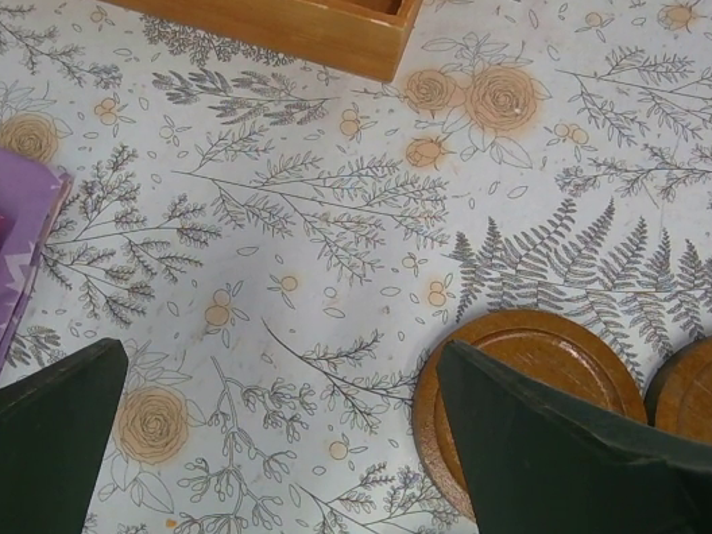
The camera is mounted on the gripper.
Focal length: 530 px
| end effector tip to the wooden compartment box @ (336, 11) distance | 195 mm |
| end effector tip to the dark wooden coaster @ (546, 347) distance | 170 mm |
| end effector tip to the pink-purple cloth @ (15, 186) distance | 211 mm |
